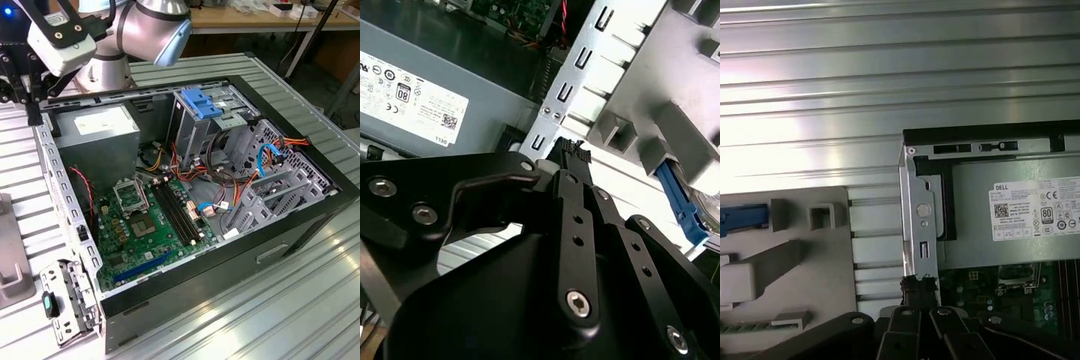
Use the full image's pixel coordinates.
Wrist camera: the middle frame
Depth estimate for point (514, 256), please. Depth: 7.9 cm.
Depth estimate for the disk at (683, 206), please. Depth: 28.0 cm.
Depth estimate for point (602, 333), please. Depth: 6.8 cm.
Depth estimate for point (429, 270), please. Depth: 7.2 cm.
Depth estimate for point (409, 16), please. Depth: 22.0 cm.
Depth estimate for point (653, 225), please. Depth: 11.9 cm.
